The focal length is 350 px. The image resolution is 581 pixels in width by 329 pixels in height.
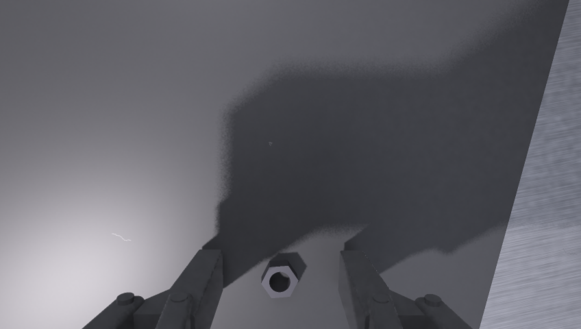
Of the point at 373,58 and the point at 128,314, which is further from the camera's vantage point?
the point at 373,58

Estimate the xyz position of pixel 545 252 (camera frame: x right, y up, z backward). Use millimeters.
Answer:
(111, -38, -153)

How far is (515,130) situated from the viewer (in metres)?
0.146

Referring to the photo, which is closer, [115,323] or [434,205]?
[115,323]

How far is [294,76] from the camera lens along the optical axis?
13.8cm

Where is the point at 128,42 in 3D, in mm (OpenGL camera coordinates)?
(-61, 46, -133)

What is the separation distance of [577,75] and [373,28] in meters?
0.088

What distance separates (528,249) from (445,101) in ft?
0.247

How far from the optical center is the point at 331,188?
14.4cm

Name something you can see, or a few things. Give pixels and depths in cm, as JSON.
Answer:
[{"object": "nut", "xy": [283, 287], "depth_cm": 14.3}]

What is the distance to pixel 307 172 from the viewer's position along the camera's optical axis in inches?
5.60

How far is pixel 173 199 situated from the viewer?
0.140 m

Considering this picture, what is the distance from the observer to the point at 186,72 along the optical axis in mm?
135

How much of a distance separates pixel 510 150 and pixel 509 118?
0.013 metres

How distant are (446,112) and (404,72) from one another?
0.078ft

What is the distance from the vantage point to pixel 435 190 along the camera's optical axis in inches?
5.78

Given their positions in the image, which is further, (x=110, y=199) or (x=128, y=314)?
(x=110, y=199)

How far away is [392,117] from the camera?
5.60 inches
